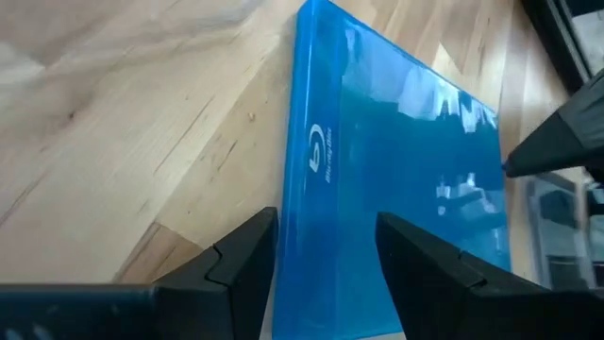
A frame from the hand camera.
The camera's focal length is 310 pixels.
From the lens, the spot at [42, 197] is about 70 millimeters away.
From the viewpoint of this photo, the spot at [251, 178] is 102 millimeters away.
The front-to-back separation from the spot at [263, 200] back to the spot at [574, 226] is 204 millimeters.
